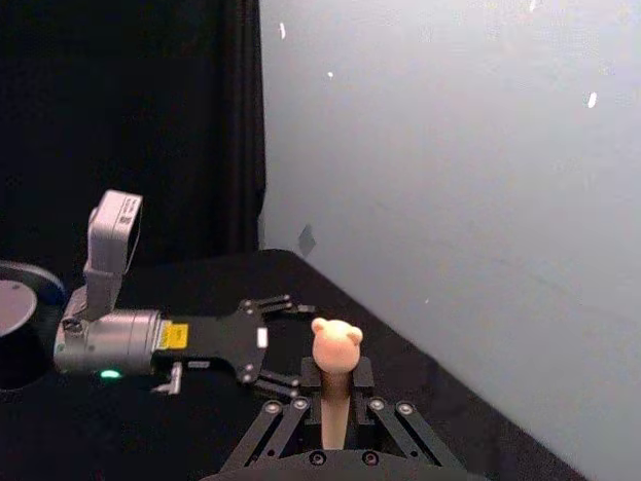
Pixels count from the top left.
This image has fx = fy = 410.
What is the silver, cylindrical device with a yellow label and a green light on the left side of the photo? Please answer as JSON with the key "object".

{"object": "robot arm with a gripper"}

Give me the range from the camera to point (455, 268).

~528mm

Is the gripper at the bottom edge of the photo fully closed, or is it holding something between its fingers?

Holding something between its fingers

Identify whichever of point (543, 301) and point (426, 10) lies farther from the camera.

point (426, 10)

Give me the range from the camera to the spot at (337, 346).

~143mm

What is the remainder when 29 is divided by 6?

The remainder is 5

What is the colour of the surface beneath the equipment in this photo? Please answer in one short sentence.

The surface beneath the equipment is black.

